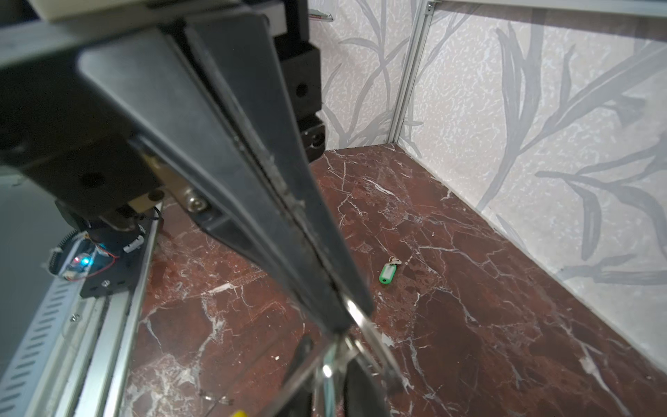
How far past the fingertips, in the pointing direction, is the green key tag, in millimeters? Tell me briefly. Still 269 millimeters.
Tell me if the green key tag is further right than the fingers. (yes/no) Yes
